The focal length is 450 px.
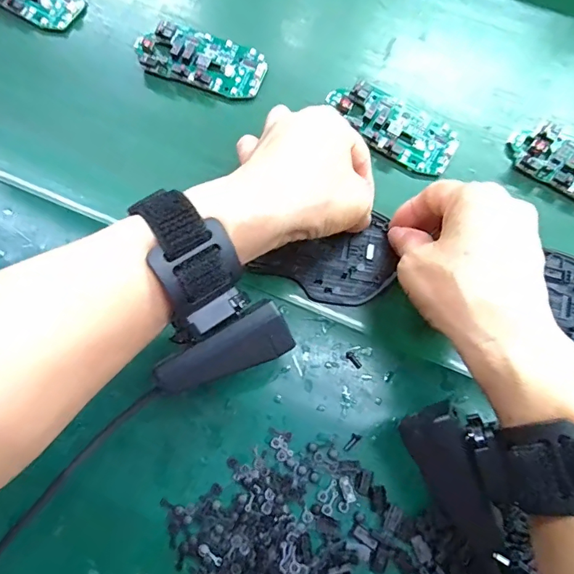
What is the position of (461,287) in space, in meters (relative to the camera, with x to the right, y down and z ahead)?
(0.080, 0.000, 0.210)

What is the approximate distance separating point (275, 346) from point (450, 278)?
0.295 ft

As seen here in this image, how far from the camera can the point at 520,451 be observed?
0.610 feet

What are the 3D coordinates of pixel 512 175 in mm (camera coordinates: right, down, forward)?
(164, -81, 339)

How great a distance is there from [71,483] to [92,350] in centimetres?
12.3

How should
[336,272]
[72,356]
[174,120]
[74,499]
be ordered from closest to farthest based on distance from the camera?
1. [72,356]
2. [74,499]
3. [336,272]
4. [174,120]

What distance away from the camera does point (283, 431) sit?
262 mm

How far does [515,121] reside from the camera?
0.348 metres

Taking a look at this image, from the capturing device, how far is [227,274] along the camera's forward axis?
19.4 centimetres

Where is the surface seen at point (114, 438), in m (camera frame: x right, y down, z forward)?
(-0.102, 0.090, 0.255)

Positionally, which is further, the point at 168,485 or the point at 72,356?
the point at 168,485

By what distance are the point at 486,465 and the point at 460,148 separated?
0.733 ft

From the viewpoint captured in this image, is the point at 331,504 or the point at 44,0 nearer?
the point at 331,504

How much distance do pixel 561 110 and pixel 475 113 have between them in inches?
2.45

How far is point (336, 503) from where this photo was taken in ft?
0.827

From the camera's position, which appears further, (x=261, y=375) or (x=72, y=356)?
(x=261, y=375)

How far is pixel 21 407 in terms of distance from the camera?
15.8cm

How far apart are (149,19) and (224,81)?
0.085m

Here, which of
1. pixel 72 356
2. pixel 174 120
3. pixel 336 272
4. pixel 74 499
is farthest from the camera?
pixel 174 120

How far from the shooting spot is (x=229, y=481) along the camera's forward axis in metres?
0.252

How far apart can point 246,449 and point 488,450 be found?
12.9 centimetres

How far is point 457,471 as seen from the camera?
0.222m

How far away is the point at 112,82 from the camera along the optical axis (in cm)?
33.6
